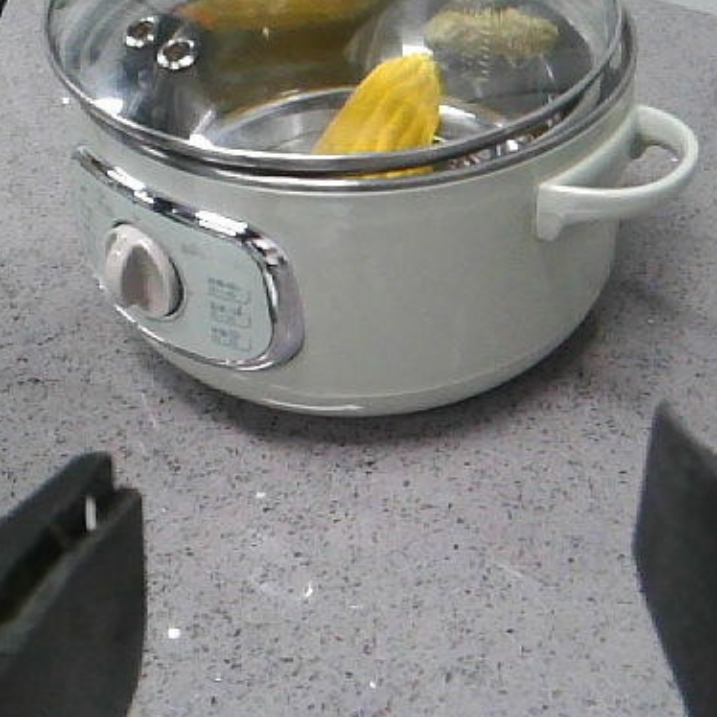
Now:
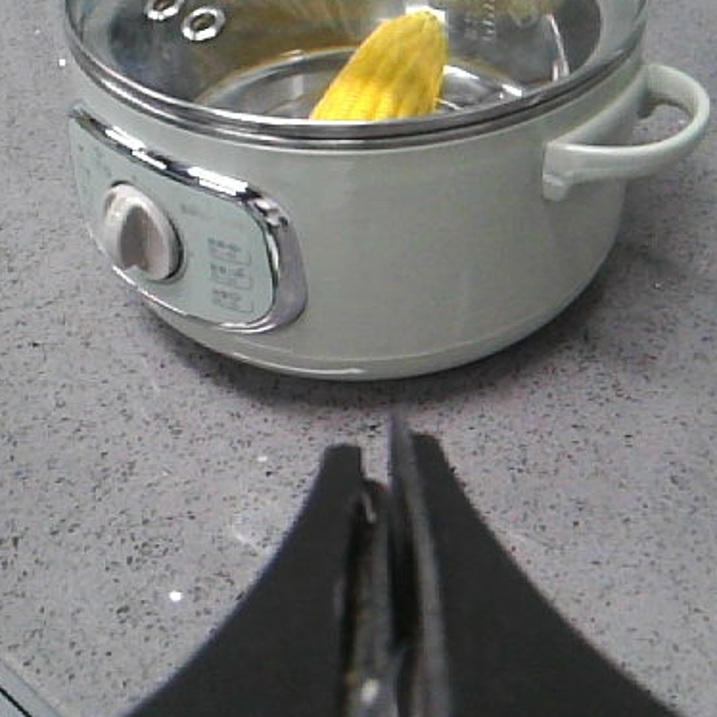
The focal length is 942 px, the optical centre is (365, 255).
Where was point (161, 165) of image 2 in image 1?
[163, 206]
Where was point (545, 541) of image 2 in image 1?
[540, 578]
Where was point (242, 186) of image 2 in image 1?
[241, 227]
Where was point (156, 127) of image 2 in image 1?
[157, 169]
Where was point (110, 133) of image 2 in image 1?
[111, 173]
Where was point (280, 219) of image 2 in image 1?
[279, 259]
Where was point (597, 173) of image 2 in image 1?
[588, 214]
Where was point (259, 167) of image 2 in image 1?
[259, 209]
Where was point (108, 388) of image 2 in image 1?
[108, 424]
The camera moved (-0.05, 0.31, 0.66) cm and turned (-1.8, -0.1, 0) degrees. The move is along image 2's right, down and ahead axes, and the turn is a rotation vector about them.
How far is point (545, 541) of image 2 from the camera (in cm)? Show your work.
Match in image 1: (540, 578)
Lens distortion: small
With the camera's turn undone = (540, 578) rotated by (1.8, 0.1, 0) degrees = (540, 545)
Shift in x = 540 - 545 = -5 px, too small to triangulate
Estimated depth ≈ 35.0 cm
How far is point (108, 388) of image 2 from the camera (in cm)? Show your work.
Match in image 1: (108, 424)
Lens distortion: small
With the camera's turn undone = (108, 424) rotated by (1.8, 0.1, 0) degrees = (111, 394)
Shift in y = 394 - 388 = 6 px, too small to triangulate
Estimated depth ≈ 41.1 cm
